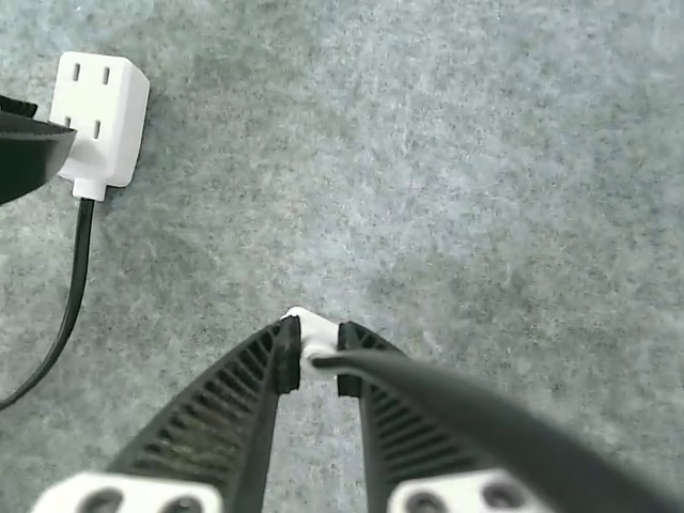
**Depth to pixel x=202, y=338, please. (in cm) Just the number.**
20.3

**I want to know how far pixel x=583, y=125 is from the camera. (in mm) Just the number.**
206

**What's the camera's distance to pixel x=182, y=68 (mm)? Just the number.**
218

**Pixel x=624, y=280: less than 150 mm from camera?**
No.

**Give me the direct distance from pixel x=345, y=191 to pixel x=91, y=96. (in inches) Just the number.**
4.4

